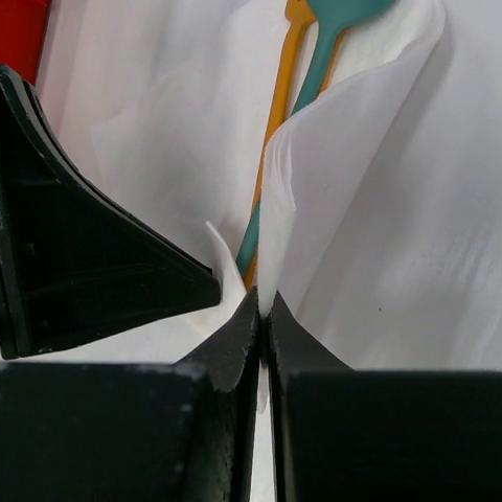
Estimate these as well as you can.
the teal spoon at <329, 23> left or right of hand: right
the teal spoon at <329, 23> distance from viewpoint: 17.7 centimeters
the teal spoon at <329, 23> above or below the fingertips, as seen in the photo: above
